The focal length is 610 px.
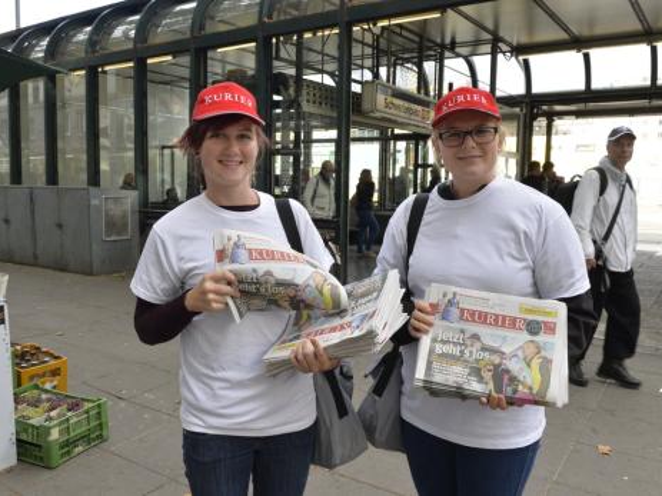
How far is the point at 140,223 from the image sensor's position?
10154mm

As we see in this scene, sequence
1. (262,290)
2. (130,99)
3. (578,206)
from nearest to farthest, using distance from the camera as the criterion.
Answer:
(262,290), (578,206), (130,99)

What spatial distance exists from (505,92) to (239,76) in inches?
262

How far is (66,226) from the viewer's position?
31.6 feet

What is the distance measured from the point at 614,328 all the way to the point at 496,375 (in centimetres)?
367

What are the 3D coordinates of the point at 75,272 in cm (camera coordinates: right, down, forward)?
(-404, 38, 959)

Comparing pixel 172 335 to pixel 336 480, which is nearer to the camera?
pixel 172 335

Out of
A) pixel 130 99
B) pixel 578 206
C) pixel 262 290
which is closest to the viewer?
pixel 262 290

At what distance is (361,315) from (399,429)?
61 cm

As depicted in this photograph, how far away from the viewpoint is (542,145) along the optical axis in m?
14.3

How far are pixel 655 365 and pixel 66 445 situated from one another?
4.65m

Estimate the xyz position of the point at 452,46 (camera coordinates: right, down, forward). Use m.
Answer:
(2.25, -3.73, 11.32)

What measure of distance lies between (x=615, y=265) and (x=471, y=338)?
11.3ft

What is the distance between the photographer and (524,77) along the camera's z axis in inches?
504

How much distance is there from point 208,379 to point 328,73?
7285 mm

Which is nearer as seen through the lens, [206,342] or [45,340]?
[206,342]

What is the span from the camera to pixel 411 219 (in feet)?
6.30

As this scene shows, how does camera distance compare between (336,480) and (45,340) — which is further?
(45,340)

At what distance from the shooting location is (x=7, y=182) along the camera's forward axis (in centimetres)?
1269

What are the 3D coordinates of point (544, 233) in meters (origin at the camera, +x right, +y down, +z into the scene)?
(0.59, -0.04, 1.71)

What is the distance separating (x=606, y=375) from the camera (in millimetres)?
4844

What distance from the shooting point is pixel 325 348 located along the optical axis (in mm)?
1493

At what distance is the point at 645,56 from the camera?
11.2 meters
